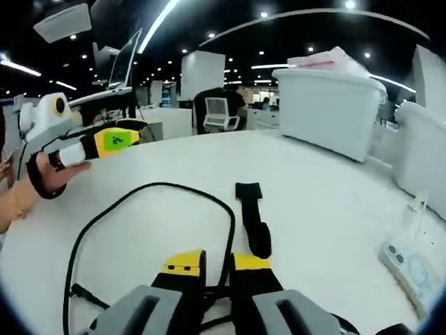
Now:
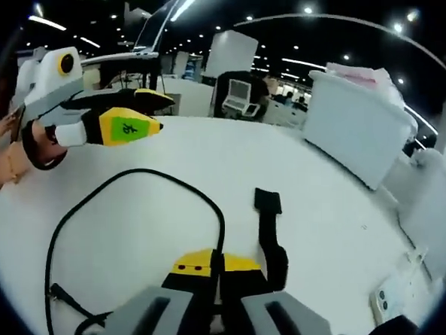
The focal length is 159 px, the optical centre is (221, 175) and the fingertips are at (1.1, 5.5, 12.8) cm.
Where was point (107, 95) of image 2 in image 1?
[94, 127]
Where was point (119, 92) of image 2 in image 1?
[103, 124]
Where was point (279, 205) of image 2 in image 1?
[259, 192]
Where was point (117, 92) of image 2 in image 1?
[101, 125]
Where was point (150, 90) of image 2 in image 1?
[129, 118]
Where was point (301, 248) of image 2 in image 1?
[292, 225]
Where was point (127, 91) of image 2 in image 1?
[110, 122]
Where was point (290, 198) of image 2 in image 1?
[273, 185]
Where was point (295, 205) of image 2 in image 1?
[278, 190]
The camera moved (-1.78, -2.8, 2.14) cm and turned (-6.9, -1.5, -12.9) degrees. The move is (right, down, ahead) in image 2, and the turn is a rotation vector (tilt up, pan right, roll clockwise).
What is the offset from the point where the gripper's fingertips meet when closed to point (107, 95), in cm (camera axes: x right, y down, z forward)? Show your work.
Match in image 1: (94, 127)
Lens distortion: too large to triangulate
Depth ≈ 13.3 cm
Right of the camera ≈ -13.4 cm
Down from the camera ≈ -9.3 cm
From the fingertips = (right, down, depth) - fingertips = (-13.4, -9.3, 13.3) - (1.1, 5.5, 12.8) = (-14.5, -14.8, 0.5) cm
Would closing now pinch that exact spot? no
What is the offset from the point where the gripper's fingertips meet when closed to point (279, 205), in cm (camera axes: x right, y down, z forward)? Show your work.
Match in image 1: (259, 192)
Lens distortion: small
Corrected for the turn = (259, 192) rotated by (6.9, 1.5, 12.9) degrees = (260, 181)
Parallax in y = 181 - 205 = -24 px
Pixels from centre = 181 - 175 = 6 px
Depth = (focal length * move down - pixels from centre * move ahead) / parallax = (159 * (-2.8) - 6 * 2.14) / (-24) = (-445.2 - 12.84) / (-24) = -458.04 / (-24) = 19.1 cm
Right of the camera ≈ 7.4 cm
Down from the camera ≈ 3.9 cm
From the fingertips = (right, down, depth) - fingertips = (7.4, 3.9, 19.1) - (1.1, 5.5, 12.8) = (6.3, -1.6, 6.3) cm
Would closing now pinch that exact spot? no
